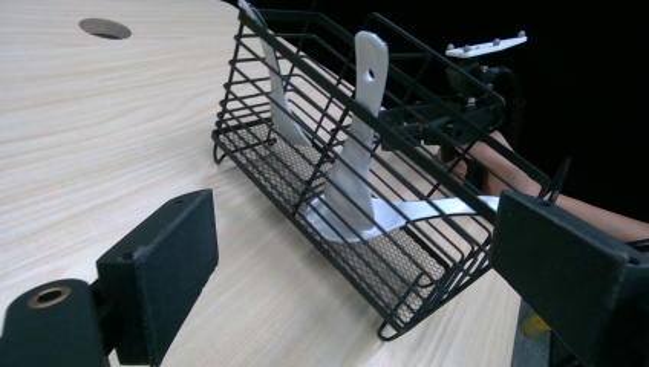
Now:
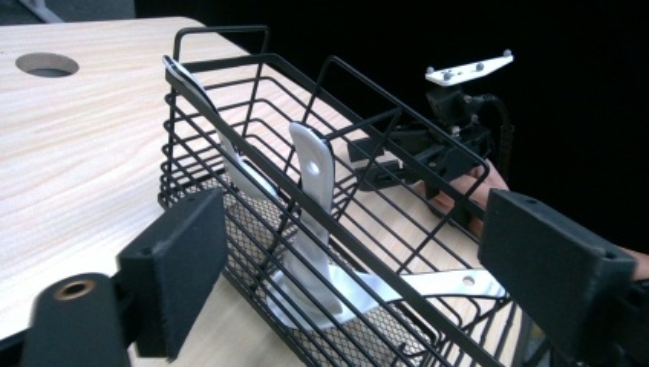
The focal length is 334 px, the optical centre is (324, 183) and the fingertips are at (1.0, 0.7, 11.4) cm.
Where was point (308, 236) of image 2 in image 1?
[356, 141]
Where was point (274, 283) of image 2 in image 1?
[313, 207]
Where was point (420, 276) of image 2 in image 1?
[441, 200]
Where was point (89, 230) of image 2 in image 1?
[150, 160]
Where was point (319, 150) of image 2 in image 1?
[379, 52]
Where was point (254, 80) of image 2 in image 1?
[301, 36]
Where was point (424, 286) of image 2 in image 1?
[445, 207]
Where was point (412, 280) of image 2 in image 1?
[436, 203]
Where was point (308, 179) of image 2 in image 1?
[363, 88]
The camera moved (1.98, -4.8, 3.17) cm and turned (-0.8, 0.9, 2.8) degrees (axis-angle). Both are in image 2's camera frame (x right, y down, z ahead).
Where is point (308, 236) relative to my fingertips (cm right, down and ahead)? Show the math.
Same point in image 1: (356, 141)
Lens distortion: small
Corrected for the turn = (356, 141) rotated by (0.8, -0.9, -2.8) degrees = (349, 135)
Parallax in y = 135 - 236 = -101 px
Pixels from centre = 135 - 183 = -48 px
Depth = (focal length · move down - pixels from centre · move ahead) / parallax = (334 · (-4.8) - (-48) · 3.17) / (-101) = (-1603.2 - (-152.16)) / (-101) = -1451.04 / (-101) = 14.4 cm
Right of the camera = (x - centre x) · depth / focal length = (308 - 324) · 14.4 / 334 = -0.7 cm
Down from the camera = (y - centre y) · depth / focal length = (236 - 183) · 14.4 / 334 = 2.3 cm
From the fingertips = (right, down, depth) - fingertips = (-0.7, 2.3, 14.4) - (1.0, 0.7, 11.4) = (-1.7, 1.6, 3.0) cm
Is that point where the fingertips would close? no
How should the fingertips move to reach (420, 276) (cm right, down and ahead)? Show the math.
Same point in image 1: (441, 200)
Lens distortion: small
Corrected for the turn = (441, 200) rotated by (0.8, -0.9, -2.8) degrees = (436, 190)
Parallax in y = 190 - 276 = -86 px
Pixels from centre = 190 - 183 = 7 px
Depth = (focal length · move down - pixels from centre · move ahead) / parallax = (334 · (-4.8) - 7 · 3.17) / (-86) = (-1603.2 - 22.19) / (-86) = -1625.39 / (-86) = 18.9 cm
Right of the camera = (x - centre x) · depth / focal length = (420 - 324) · 18.9 / 334 = 5.4 cm
Down from the camera = (y - centre y) · depth / focal length = (276 - 183) · 18.9 / 334 = 5.3 cm
From the fingertips = (right, down, depth) - fingertips = (5.4, 5.3, 18.9) - (1.0, 0.7, 11.4) = (4.4, 4.6, 7.5) cm
Is that point where the fingertips would close? no
